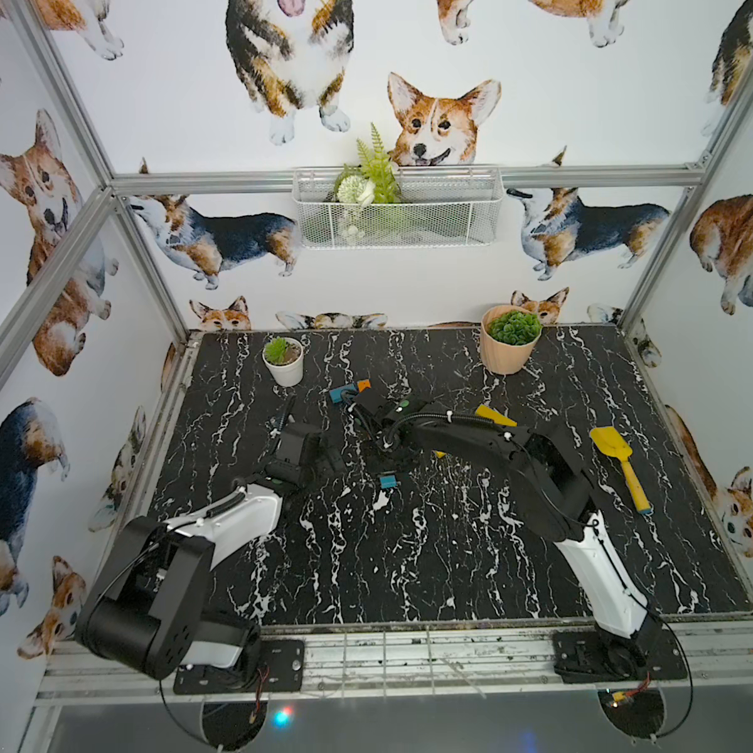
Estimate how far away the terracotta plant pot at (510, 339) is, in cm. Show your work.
Actual size ~ 13.3 cm
Edges: (480, 339), (539, 339)
Size in the image = 539 - 480 = 59 px
Focal length ~ 470 px
Distance = focal length * actual size / size in the image = 470 * 13.3 / 59 = 105.9 cm
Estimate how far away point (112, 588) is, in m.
0.445
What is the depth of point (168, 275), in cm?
112.8
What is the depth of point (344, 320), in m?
1.267
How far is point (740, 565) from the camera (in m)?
0.903
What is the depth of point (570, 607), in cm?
81.3
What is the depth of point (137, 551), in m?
0.460
